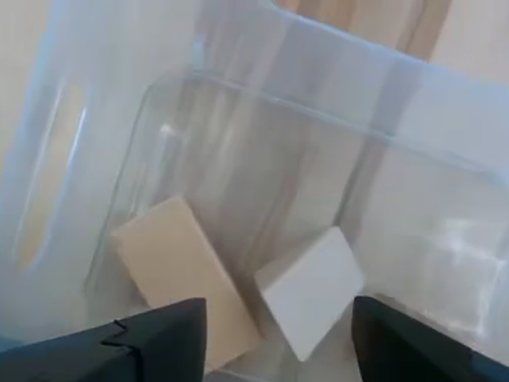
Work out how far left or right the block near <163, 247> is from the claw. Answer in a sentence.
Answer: The side offset from the fingertips to the block near <163, 247> works out to 3.8 cm left.
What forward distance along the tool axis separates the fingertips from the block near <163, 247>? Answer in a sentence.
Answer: Along the tool axis, the block near <163, 247> sits beyond the tool tip by 4.9 cm.
